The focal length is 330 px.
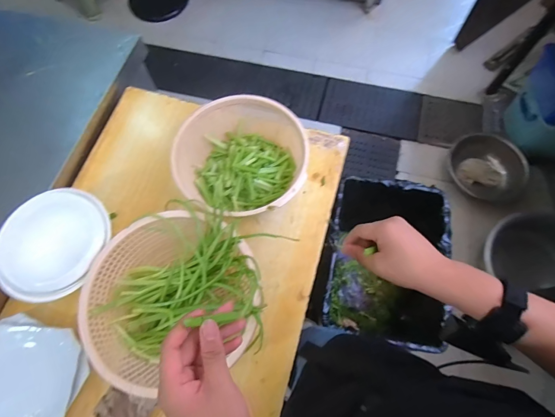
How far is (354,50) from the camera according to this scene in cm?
203.0

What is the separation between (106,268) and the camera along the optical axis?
0.615 m

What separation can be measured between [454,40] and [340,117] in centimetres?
81.4

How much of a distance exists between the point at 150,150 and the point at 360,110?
125.9 centimetres

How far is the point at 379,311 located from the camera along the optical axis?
1.117 m

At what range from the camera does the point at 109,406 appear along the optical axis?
0.582 m

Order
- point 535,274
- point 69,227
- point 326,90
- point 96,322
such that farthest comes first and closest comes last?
point 326,90 → point 535,274 → point 69,227 → point 96,322

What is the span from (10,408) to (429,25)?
252.9cm

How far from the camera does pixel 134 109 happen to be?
858mm

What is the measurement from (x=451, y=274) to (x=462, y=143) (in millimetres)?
1429

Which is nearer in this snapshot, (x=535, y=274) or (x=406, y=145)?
(x=535, y=274)

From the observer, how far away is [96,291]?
0.601 meters

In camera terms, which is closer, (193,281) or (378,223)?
(378,223)

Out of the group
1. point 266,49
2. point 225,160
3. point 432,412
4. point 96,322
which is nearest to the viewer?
point 432,412

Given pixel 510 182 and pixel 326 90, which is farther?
pixel 326 90

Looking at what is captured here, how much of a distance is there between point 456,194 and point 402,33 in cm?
118.2

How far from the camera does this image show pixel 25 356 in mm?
601

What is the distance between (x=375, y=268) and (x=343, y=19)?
2.062 metres

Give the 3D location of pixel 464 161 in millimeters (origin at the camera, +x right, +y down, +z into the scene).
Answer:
(876, -222, 1557)

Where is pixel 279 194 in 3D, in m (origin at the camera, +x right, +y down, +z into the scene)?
(0.004, -0.030, 0.718)

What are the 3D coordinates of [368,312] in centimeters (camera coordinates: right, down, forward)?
(31.2, 35.7, 114.0)

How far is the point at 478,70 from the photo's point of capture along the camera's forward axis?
1.887 m

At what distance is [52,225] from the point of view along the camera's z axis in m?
0.650
